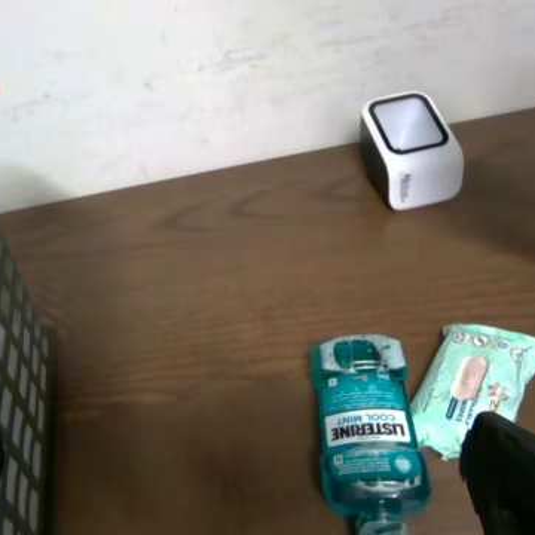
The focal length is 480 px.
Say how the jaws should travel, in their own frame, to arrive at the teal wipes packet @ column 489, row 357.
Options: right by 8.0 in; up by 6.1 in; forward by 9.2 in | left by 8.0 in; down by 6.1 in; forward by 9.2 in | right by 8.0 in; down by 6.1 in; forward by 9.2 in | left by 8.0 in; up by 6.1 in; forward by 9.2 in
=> right by 8.0 in; down by 6.1 in; forward by 9.2 in
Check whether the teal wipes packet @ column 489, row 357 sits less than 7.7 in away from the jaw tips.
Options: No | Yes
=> No
